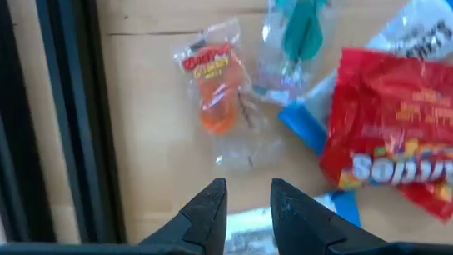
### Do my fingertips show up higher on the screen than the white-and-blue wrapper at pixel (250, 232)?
Yes.

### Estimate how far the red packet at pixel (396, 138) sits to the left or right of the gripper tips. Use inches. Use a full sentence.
Centering the tool tip on the red packet at pixel (396, 138) calls for a sideways translation of 2.7 inches right.

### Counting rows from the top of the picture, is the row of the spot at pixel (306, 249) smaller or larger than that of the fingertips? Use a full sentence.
The row number is larger for the spot at pixel (306, 249).

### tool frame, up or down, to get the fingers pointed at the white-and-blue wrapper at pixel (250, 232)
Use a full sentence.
In the end effector's frame, the vertical direction toward the white-and-blue wrapper at pixel (250, 232) is down.

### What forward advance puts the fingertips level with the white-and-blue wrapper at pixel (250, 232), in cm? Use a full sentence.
The axial distance from the jaws to the white-and-blue wrapper at pixel (250, 232) is 3.0 centimetres.

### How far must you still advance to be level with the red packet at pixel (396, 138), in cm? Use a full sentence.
In the pointing direction, the distance still to close between the jaws and the red packet at pixel (396, 138) is 2.1 centimetres.

